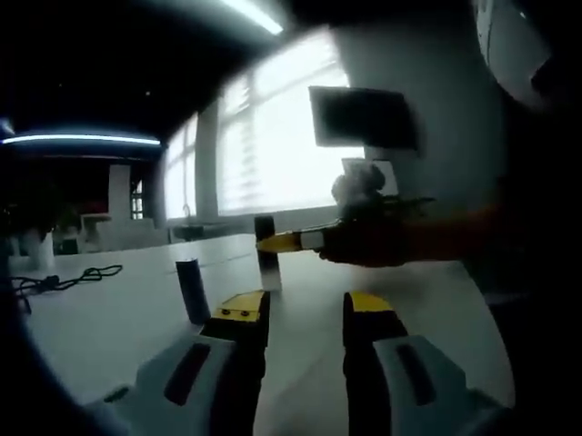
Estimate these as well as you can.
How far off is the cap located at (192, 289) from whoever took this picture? 182 mm.
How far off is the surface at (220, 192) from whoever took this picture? 2231 mm.
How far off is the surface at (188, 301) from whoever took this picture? 179 mm.
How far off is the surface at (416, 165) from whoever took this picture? 1023 mm.
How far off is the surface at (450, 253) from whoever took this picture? 200 mm.
